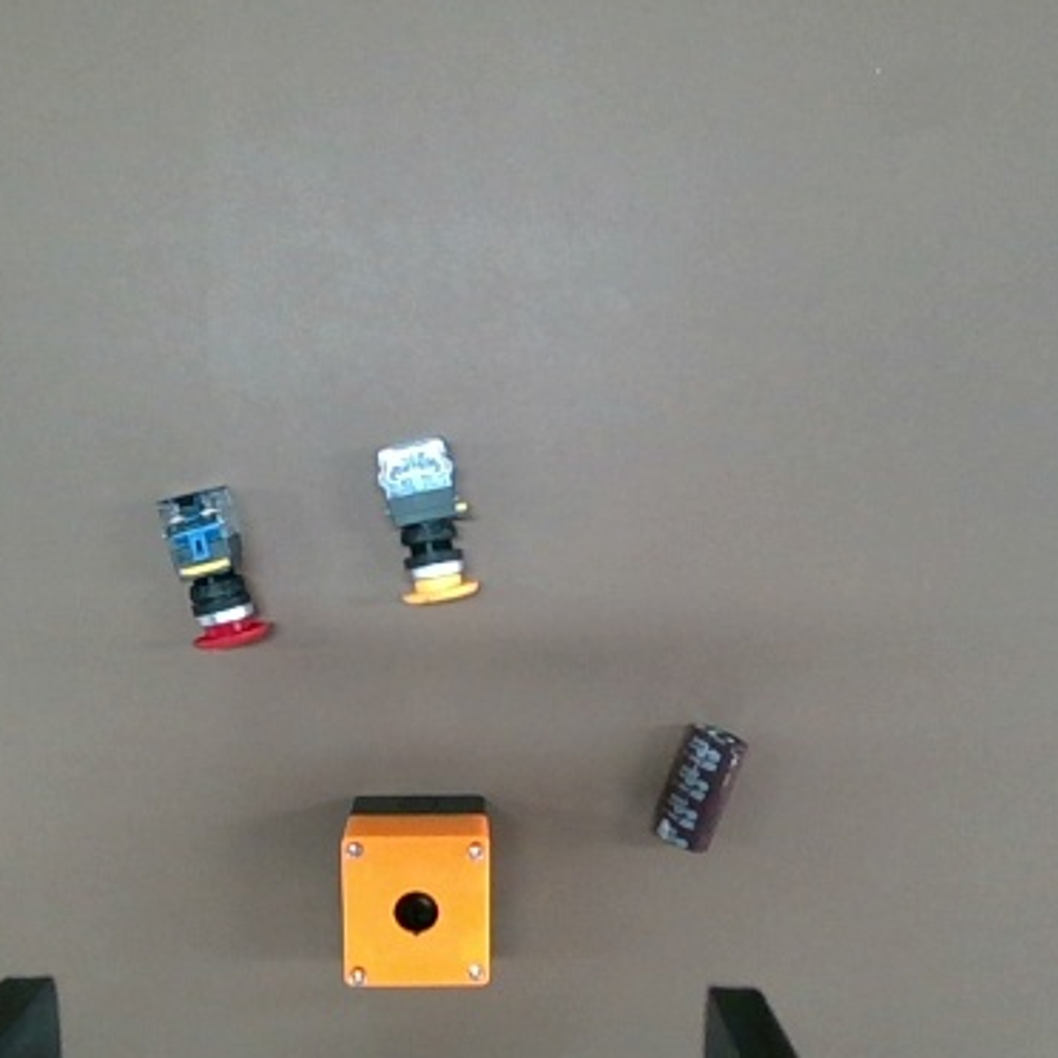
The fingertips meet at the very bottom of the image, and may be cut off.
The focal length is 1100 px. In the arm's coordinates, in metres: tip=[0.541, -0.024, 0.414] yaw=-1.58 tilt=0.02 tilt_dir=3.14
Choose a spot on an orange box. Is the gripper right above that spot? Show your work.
Orange box: pixel (416, 851)
Spot straight below the gripper: (436, 621)
Error right in the image ≈ -0.011 m
Error up in the image ≈ -0.106 m
Image right, in the arm's axes = (cos(yaw), sin(yaw)) = (cos(-1.58), sin(-1.58)) = (-0.009, -1.000)
Image up, in the arm's axes = (-sin(yaw), cos(yaw)) = (1.000, -0.009)
Move = error right × image right + error up × image up = -0.011 × (-0.009, -1.000) + (-0.106) × (1.000, -0.009) = (-0.106, 0.012) m
Target = tip + move = (0.541, -0.024) + (-0.106, 0.012) = (0.435, -0.012) m
Distance to move = √((-0.106)² + 0.012²) = 0.107 m
Lined up (within 0.02 m)? 0.107 ≥ 0.02, so no
